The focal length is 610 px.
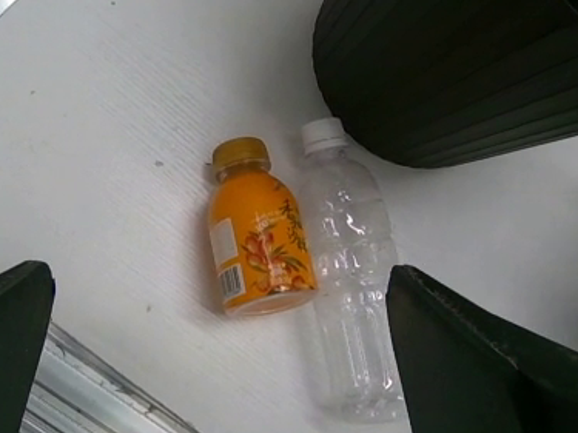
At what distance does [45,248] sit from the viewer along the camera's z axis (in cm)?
40.5

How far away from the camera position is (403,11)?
33.3 centimetres

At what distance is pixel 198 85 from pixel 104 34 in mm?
78

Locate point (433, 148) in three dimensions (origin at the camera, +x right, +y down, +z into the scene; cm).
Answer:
(9.7, -4.6, 41.9)

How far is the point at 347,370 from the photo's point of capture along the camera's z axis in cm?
44.9

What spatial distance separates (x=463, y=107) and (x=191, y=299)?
0.221m

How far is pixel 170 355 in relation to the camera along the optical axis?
1.377 feet

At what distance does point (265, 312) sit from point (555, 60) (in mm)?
242

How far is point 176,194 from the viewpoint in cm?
43.4

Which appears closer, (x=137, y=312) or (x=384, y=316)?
(x=137, y=312)

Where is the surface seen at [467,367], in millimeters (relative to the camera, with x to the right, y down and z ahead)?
(29, 24, 101)

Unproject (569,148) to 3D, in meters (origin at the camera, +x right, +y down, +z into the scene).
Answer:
(0.241, -0.058, 0.540)

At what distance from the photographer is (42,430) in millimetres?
393

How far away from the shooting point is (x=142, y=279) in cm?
42.0

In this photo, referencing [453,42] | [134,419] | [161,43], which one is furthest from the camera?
[161,43]

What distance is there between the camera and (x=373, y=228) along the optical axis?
43.9 centimetres

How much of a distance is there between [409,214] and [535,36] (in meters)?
0.236

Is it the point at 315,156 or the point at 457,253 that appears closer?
the point at 315,156

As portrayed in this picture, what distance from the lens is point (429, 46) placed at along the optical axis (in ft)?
1.073

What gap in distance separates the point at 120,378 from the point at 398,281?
31.7 cm

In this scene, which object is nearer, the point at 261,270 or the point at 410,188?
the point at 261,270

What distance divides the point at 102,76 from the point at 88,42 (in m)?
0.027

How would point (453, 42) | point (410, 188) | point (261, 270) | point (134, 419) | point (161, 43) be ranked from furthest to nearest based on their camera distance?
1. point (410, 188)
2. point (161, 43)
3. point (134, 419)
4. point (261, 270)
5. point (453, 42)
